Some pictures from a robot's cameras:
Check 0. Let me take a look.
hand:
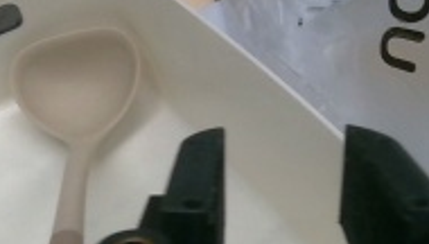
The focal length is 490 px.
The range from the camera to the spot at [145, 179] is 12.5 in.
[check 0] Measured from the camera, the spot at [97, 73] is 13.5 in away.
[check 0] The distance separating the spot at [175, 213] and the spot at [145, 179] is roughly 9.6 in.
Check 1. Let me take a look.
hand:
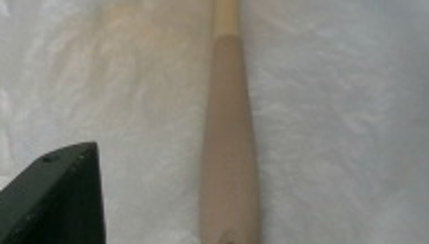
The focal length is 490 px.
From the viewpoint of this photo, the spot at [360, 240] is 7.2 in away.
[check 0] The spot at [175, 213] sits 3.0 in from the camera.
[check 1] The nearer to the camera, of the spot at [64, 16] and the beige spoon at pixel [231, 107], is the beige spoon at pixel [231, 107].
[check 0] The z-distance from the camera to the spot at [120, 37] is 13.2 in.
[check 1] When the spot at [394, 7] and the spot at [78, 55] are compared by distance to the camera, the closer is the spot at [78, 55].
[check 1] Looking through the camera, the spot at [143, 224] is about 7.2 in away.
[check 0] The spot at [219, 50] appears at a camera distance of 10.6 in.
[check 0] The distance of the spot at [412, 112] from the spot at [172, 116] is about 6.7 in.
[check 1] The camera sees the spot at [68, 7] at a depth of 10.8 in.
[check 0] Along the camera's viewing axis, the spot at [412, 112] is 13.6 in out.
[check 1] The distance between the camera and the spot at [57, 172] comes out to 3.4 in.
